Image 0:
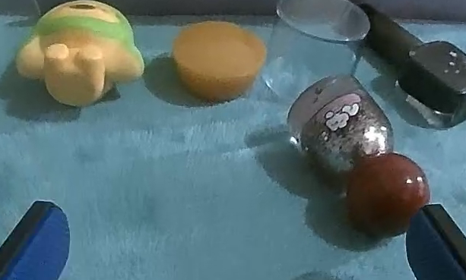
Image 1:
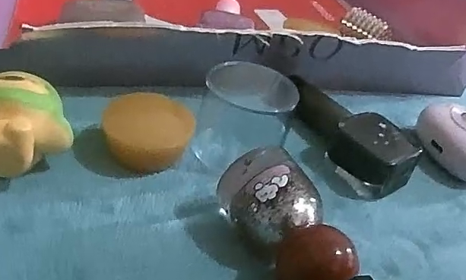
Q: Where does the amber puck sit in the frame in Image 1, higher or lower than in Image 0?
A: lower
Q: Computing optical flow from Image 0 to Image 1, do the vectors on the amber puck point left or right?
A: left
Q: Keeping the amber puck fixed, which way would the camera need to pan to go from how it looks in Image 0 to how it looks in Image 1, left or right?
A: right
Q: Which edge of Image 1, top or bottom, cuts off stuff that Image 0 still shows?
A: bottom
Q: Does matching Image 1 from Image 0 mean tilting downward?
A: no
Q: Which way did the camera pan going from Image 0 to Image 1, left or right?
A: right
